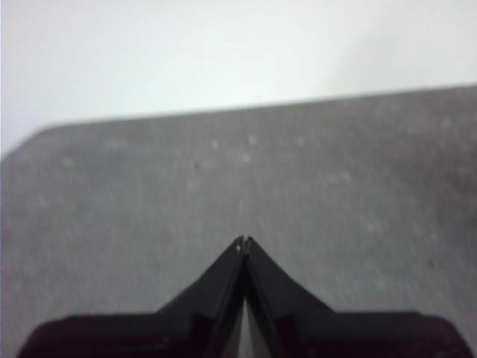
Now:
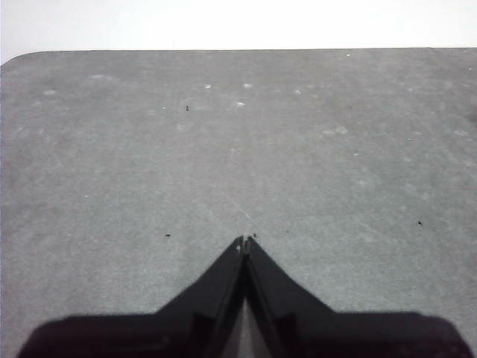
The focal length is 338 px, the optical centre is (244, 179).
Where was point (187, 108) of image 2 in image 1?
[196, 166]
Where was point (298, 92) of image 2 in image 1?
[301, 143]
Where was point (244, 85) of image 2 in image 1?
[249, 141]
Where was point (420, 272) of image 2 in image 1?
hidden
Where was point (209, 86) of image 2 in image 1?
[216, 144]
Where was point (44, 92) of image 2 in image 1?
[62, 162]
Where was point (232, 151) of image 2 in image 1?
[240, 204]
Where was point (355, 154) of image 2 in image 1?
[361, 199]
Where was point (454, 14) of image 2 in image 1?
[444, 58]
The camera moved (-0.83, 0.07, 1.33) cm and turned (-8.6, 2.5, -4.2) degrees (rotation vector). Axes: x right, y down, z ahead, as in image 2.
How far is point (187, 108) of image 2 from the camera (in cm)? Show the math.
Same point in image 1: (196, 166)
Lens distortion: small
Without the rotation = (196, 166) rotated by (8.6, -2.5, 4.2) degrees = (183, 110)
Parallax in x = 183 - 187 = -4 px, too small to triangulate
Estimated depth ≈ 47.6 cm
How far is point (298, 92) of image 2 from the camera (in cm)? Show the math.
Same point in image 1: (301, 143)
Lens distortion: small
Without the rotation = (301, 143) rotated by (8.6, -2.5, 4.2) degrees = (292, 95)
Parallax in x = 292 - 298 = -6 px, too small to triangulate
Estimated depth ≈ 53.3 cm
